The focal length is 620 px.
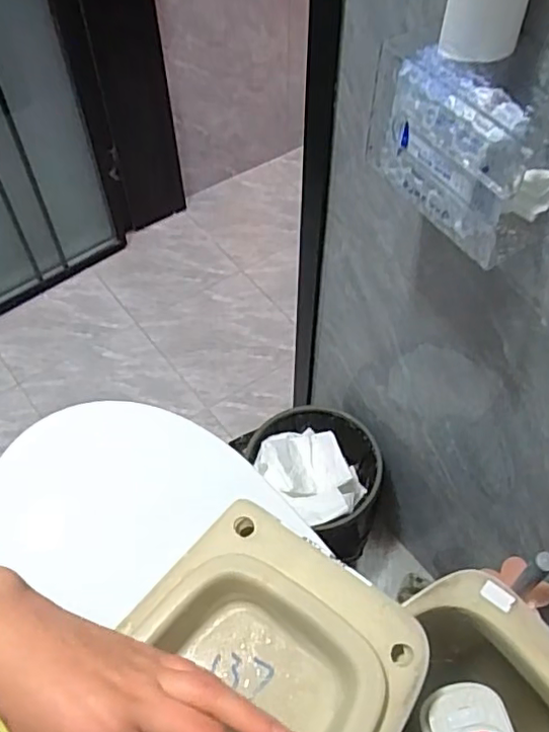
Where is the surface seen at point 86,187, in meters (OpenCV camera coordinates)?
(-0.470, -0.427, 1.708)

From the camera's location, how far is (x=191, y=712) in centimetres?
28.3

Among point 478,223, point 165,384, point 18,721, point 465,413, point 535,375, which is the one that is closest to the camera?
point 18,721

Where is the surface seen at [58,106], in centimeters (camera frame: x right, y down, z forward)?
(-50.7, -58.8, 164.2)

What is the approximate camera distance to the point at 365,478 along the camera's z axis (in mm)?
1101

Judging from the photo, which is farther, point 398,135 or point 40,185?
point 40,185

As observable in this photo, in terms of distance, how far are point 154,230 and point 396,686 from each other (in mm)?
1621

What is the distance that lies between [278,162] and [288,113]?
12.8 cm

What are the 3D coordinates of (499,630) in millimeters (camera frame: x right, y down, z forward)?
(159, 186, 403)

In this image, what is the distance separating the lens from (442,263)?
762mm

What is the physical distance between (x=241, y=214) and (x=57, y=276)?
0.54 m

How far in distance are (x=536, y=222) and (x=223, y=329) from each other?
1068 millimetres

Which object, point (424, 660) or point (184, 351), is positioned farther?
point (184, 351)

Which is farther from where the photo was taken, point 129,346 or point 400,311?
point 129,346

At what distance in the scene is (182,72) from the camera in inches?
64.84

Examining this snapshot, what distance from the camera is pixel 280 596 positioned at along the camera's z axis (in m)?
0.38

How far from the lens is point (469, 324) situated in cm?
76.9

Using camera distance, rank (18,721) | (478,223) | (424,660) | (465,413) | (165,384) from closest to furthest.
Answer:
1. (18,721)
2. (424,660)
3. (478,223)
4. (465,413)
5. (165,384)

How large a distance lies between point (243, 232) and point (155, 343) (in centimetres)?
46.6

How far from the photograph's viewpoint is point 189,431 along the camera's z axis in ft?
2.96

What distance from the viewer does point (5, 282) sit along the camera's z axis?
1.74 meters

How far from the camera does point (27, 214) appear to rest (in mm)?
1683

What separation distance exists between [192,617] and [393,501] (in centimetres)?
83.3
